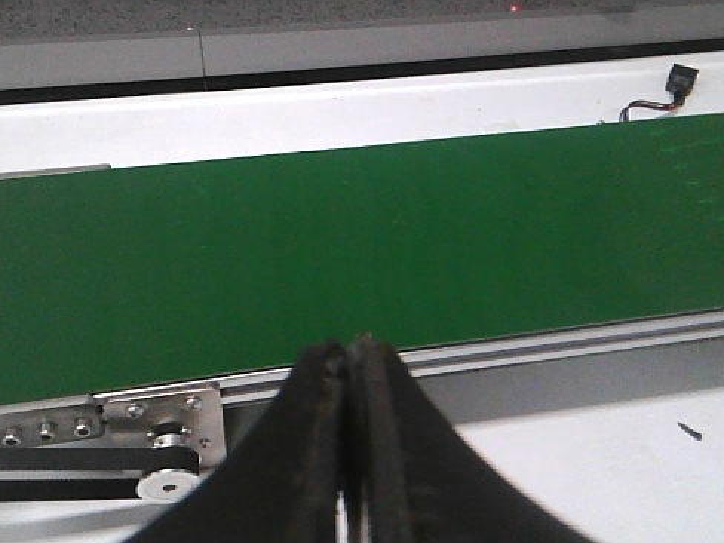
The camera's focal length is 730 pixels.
Do you think the point at (499, 183) or the point at (362, 5) is closer to the camera?
A. the point at (362, 5)
B. the point at (499, 183)
B.
Say the depth of the point at (640, 116).
A. 57.6 centimetres
B. 35.6 centimetres
C. 93.4 centimetres
D. 151.3 centimetres
A.
I'd like the distance from the camera to the point at (638, 310).
A. 35.5 centimetres
B. 64.8 centimetres
A.
how far away is the point at (123, 405) from the camera in this shot
A. 31.4 centimetres
B. 4.3 centimetres
C. 8.3 centimetres
D. 16.1 centimetres
A.
